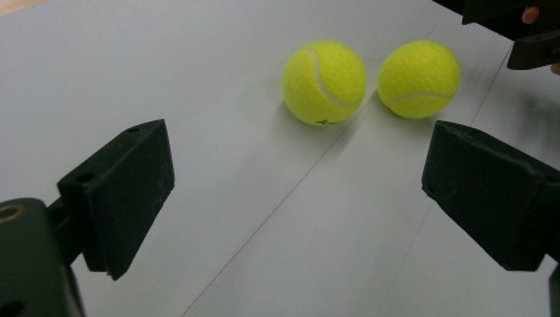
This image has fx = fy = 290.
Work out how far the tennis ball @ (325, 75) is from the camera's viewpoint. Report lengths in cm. 20.1 cm.
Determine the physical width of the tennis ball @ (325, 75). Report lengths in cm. 6.2 cm.
